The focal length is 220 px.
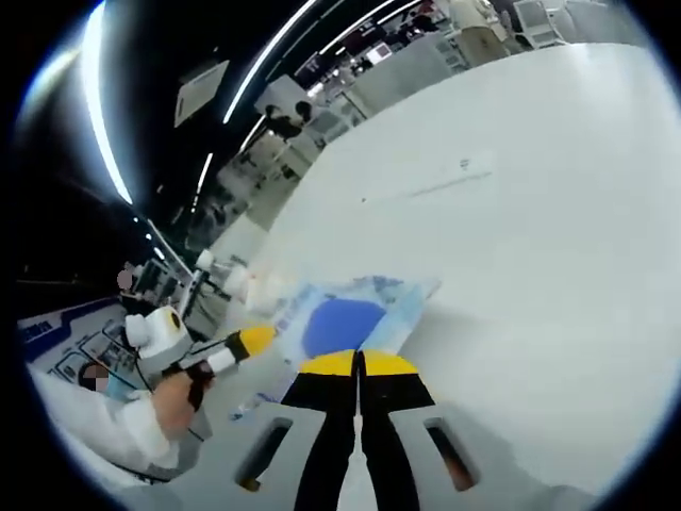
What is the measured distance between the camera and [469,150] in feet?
0.953

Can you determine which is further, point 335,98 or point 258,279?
point 335,98

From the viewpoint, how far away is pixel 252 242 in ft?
6.762

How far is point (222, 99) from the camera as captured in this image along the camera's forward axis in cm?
303.5

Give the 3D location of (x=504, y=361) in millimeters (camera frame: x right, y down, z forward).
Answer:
(114, 85, 125)

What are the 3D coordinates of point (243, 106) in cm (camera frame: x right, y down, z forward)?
(-231.4, -296.9, 361.4)

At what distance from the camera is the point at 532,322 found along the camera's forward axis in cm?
12.5

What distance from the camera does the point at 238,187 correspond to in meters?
4.711

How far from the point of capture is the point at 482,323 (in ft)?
0.516

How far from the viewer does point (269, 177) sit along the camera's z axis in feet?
15.808

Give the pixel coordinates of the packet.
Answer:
[346,319]

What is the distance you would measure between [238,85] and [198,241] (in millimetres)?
3474

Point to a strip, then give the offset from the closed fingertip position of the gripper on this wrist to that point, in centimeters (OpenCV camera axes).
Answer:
[426, 188], offset (9.6, -14.4, 18.6)

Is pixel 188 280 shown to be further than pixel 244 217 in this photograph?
No

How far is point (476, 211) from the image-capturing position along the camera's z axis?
0.742 feet

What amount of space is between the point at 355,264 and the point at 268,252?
417 mm

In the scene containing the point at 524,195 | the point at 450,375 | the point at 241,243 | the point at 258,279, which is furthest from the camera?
the point at 241,243

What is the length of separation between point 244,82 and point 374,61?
254.8 centimetres

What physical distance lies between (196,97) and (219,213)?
2.967m
